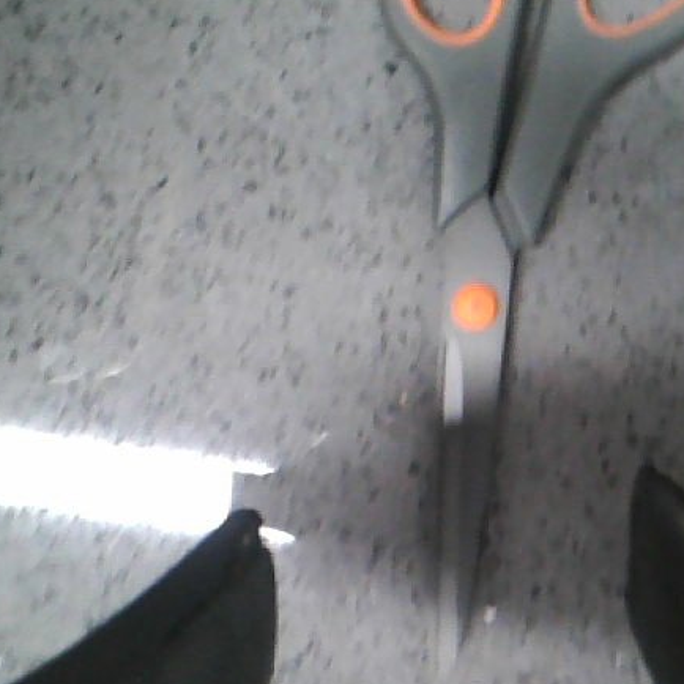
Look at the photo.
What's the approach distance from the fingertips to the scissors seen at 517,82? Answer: 9 centimeters along the approach axis.
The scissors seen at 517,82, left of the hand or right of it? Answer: Pretty sure it's right.
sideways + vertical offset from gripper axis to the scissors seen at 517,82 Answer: Shift 1 centimeter to the right and 7 centimeters up.
